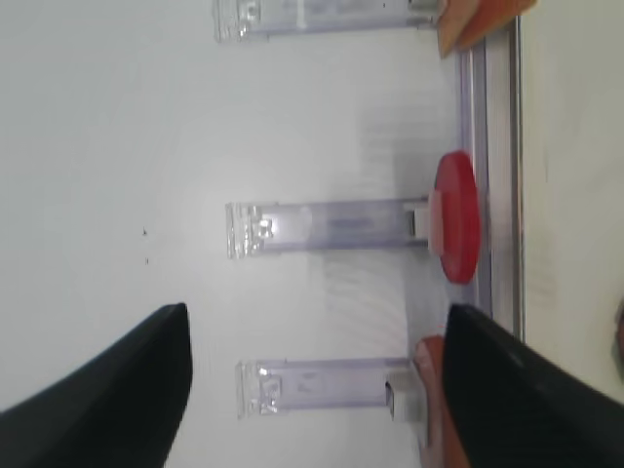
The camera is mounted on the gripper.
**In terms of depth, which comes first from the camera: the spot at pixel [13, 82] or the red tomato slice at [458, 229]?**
the red tomato slice at [458, 229]

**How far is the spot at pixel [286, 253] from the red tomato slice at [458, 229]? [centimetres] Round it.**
13 cm

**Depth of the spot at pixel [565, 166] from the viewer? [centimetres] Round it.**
34 cm

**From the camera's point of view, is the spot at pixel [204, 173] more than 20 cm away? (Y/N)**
Y

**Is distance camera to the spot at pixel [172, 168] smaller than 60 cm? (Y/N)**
Y

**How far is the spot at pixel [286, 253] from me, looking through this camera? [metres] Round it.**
0.35 m

